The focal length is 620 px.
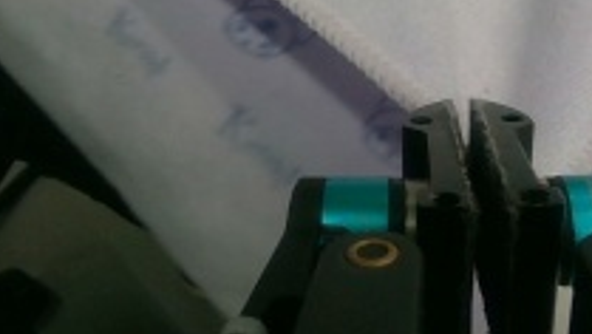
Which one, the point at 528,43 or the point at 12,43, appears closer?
the point at 528,43

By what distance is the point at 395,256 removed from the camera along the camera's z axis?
68 millimetres

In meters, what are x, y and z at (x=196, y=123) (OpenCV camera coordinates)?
(-0.022, -0.010, 0.146)

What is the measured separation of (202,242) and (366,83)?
5.0 centimetres

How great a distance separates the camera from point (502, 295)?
3.03 inches

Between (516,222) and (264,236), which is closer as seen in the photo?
(516,222)

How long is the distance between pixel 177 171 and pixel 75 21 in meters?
0.06

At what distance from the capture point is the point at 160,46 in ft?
0.53

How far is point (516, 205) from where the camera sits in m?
0.07

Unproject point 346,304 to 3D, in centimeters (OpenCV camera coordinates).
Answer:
(0.5, 1.3, 6.1)

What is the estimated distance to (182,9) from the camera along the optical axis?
0.17 metres

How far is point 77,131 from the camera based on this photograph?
0.18 m

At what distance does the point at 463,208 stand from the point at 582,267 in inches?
0.63

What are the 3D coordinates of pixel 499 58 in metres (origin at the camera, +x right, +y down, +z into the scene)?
(0.050, -0.027, 0.145)

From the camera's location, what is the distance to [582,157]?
12.0cm

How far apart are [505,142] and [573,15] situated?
0.09 meters

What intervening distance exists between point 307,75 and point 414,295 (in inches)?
3.56

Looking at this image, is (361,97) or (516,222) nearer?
(516,222)

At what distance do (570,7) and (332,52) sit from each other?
67 millimetres

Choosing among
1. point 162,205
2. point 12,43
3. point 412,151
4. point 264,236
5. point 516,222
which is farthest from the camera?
point 12,43

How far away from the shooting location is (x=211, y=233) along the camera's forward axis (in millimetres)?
138

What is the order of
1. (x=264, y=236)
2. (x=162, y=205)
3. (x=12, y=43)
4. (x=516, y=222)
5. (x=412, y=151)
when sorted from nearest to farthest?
(x=516, y=222), (x=412, y=151), (x=264, y=236), (x=162, y=205), (x=12, y=43)

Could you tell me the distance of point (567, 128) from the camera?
12.3cm
